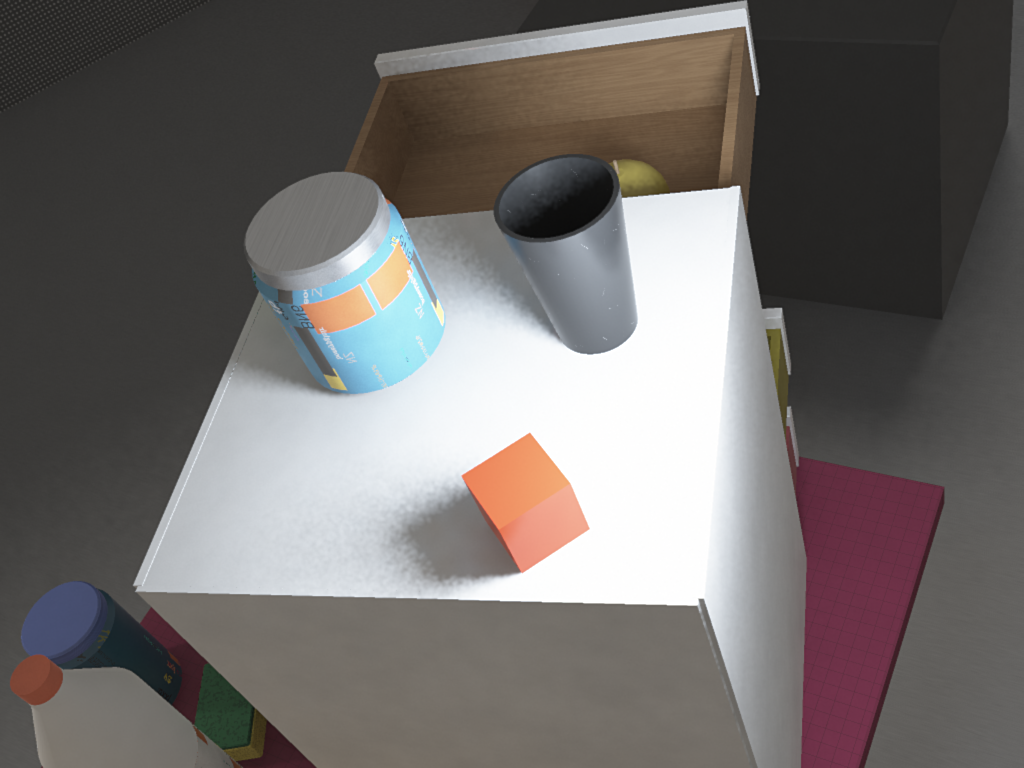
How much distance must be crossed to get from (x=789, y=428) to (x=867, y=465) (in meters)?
1.082

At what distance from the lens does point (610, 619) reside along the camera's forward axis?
561 mm

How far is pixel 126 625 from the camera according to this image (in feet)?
3.454

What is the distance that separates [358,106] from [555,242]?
2.813 meters

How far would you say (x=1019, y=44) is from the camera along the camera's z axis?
2640mm

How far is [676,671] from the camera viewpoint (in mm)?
593

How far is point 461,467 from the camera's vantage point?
24.69 inches

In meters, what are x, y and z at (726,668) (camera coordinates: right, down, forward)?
(0.109, 0.145, 0.588)

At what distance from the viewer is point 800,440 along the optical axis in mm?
2116

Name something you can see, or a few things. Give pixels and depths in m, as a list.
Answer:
- jar (345,282): 0.618 m

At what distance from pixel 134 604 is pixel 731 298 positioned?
1.943 meters

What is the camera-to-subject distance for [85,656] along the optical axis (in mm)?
1014

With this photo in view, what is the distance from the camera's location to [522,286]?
706 millimetres

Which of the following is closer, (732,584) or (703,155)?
(732,584)

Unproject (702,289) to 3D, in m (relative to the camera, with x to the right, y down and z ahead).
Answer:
(0.109, -0.054, 0.661)

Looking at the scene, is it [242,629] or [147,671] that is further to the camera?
[147,671]

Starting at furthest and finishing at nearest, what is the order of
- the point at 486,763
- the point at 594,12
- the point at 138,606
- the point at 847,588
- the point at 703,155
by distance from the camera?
the point at 138,606, the point at 594,12, the point at 847,588, the point at 703,155, the point at 486,763

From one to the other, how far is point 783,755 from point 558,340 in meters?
0.355
